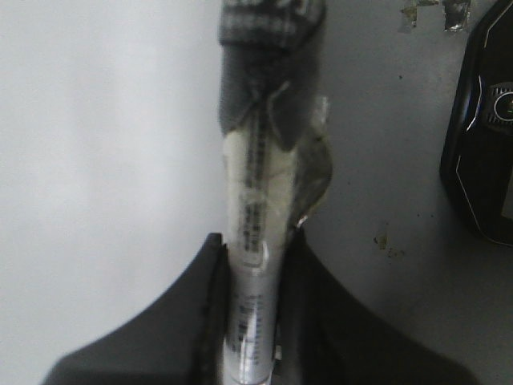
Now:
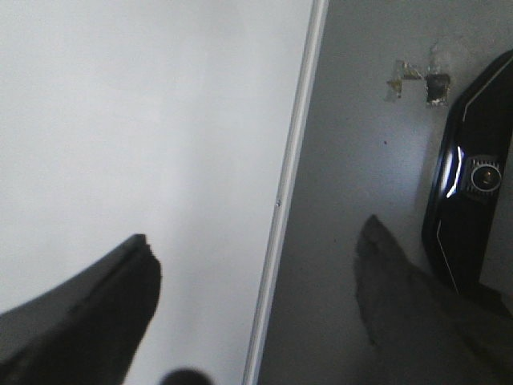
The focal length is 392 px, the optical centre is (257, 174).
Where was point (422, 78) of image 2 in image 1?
[439, 3]
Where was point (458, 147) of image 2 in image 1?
[479, 75]
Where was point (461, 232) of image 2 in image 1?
[482, 165]
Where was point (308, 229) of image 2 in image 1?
hidden
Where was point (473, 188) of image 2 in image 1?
[495, 119]
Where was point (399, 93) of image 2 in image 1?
[414, 22]
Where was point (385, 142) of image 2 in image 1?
[400, 76]
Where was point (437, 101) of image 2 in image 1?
[456, 27]
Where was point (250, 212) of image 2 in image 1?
hidden
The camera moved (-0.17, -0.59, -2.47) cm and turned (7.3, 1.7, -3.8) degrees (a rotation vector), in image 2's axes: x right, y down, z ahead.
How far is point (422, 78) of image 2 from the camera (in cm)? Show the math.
In image 1: (439, 3)
Lens distortion: small
Without the rotation = (439, 3) rotated by (-7.3, -1.7, 3.8) degrees = (426, 73)
Shift in y = 73 − 78 = -5 px, too small to triangulate
Estimated depth ≈ 90.1 cm
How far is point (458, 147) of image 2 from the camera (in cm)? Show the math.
In image 1: (479, 75)
Lens distortion: small
Without the rotation = (479, 75) rotated by (-7.3, -1.7, 3.8) degrees = (464, 142)
Shift in x = 464 − 458 = 6 px, too small to triangulate
Estimated depth ≈ 81.0 cm
